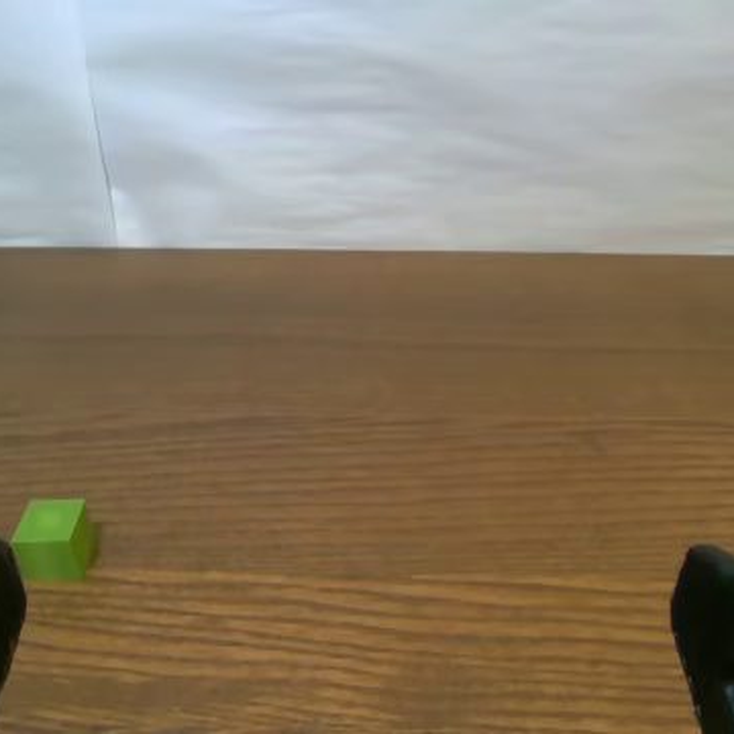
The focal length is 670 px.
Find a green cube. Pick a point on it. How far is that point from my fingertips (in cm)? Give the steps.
Where the fingertips would meet: pixel (350, 571), depth ≈ 9.8 cm
Green cube: pixel (54, 531), depth ≈ 29.6 cm
Ahead = object depth - fingertip depth = 29.6 - 9.8 = 19.8 cm
Right of the fingertips ≈ -13.1 cm
Down from the fingertips ≈ 4.1 cm
Total distance = sqrt(ahead^2 + right^2 + down^2) = sqrt(19.8^2 + (-13.1)^2 + 4.1^2) = 24.1 cm
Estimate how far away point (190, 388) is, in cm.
43.3
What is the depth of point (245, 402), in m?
0.42
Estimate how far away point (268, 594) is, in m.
0.30
